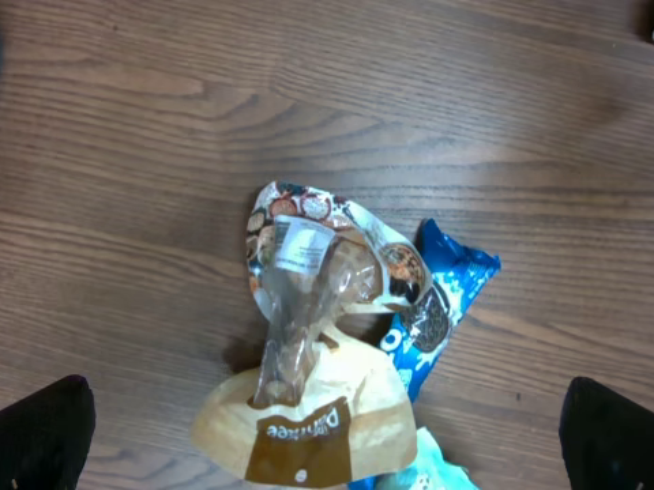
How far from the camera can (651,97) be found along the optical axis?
0.33 m

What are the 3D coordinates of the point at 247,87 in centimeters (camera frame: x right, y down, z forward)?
(-5.7, -11.3, 31.7)

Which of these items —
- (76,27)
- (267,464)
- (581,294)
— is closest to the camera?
(267,464)

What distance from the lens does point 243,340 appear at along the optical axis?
0.33 metres

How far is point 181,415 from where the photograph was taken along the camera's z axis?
33.5 centimetres

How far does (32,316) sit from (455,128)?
1.128ft

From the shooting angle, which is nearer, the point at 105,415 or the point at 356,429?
the point at 356,429

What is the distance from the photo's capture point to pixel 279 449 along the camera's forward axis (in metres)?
0.28

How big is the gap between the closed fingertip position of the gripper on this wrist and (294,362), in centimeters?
18.8

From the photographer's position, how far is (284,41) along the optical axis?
1.034ft

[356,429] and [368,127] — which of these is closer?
[356,429]

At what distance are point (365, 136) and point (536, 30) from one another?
0.14 meters

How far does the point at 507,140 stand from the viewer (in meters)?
0.33

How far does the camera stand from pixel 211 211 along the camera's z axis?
32.3 centimetres

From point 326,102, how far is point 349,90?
0.062ft

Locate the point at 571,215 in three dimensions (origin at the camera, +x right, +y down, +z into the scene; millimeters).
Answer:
(183, -22, 332)

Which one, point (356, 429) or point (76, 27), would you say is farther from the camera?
point (76, 27)

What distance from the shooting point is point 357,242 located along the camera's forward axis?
0.29 m

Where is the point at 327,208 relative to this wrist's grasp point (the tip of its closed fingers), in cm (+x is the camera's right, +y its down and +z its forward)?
(0.3, -5.8, 20.2)

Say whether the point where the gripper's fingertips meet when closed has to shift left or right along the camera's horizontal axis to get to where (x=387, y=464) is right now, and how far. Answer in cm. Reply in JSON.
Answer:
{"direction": "right", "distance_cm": 3.9}

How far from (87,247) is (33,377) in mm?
110

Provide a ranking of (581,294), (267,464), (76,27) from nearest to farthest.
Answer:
(267,464), (76,27), (581,294)

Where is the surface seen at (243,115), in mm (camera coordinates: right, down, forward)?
(-60, -94, 318)

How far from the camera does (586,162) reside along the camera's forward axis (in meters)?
0.33

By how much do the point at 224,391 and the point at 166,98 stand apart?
21.1 centimetres

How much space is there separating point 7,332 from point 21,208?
9.4 cm

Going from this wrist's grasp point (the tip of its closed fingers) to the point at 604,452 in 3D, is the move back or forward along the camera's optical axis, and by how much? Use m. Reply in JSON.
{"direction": "back", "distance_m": 0.019}
